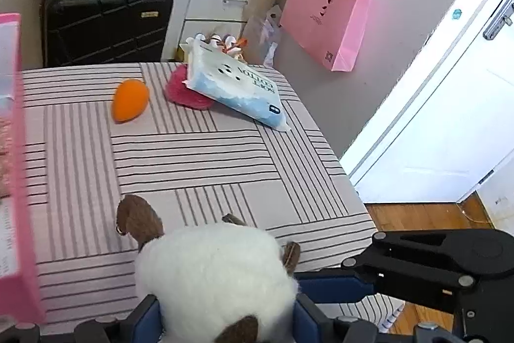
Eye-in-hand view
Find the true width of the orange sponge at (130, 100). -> about 3.9 centimeters
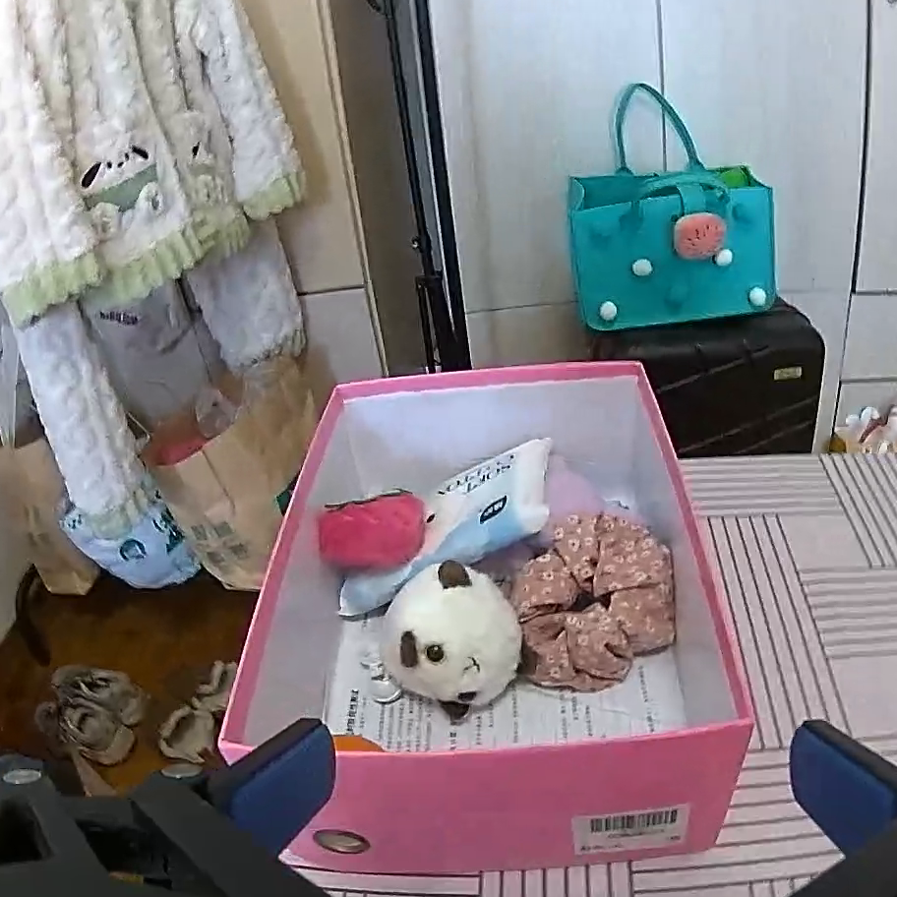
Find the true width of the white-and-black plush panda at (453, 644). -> about 7.5 centimeters
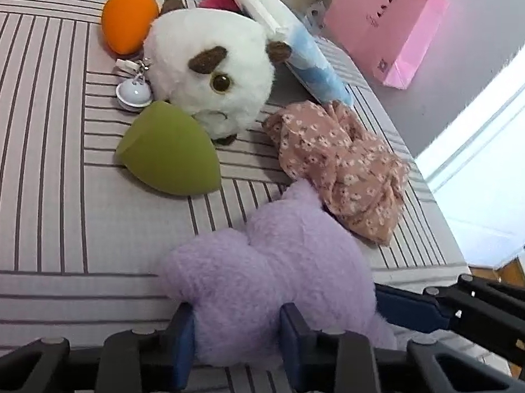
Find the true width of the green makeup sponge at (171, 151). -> about 5.4 centimeters
